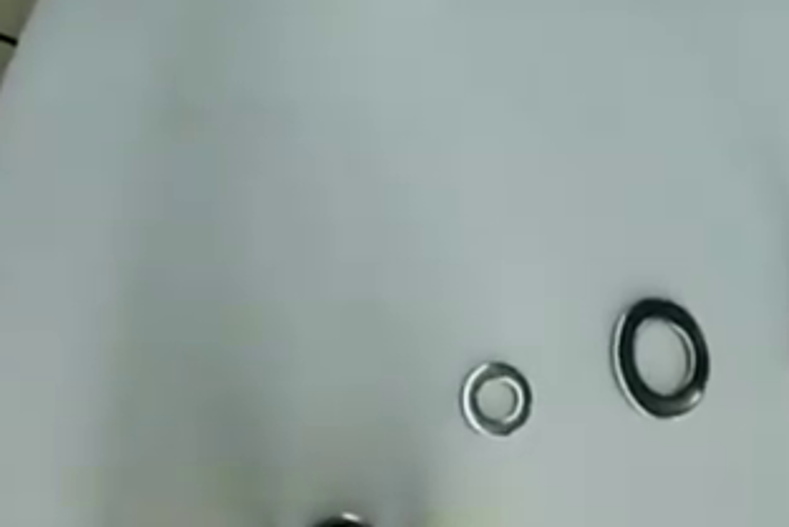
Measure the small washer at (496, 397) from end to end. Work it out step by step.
Real size ~ 1.9 cm
Endpoints: (496, 361), (496, 434)
Size in pixels = 434 - 361 = 73 px
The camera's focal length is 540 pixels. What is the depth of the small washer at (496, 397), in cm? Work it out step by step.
Depth = focal length * real size / size in pixels = 540 * 1.9 / 73 = 14.1 cm
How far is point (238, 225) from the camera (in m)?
0.14
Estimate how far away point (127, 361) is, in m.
0.14
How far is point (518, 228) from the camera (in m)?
0.14
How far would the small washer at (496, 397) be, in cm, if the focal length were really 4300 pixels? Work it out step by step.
Depth = focal length * real size / size in pixels = 4300 * 1.9 / 73 = 111.9 cm
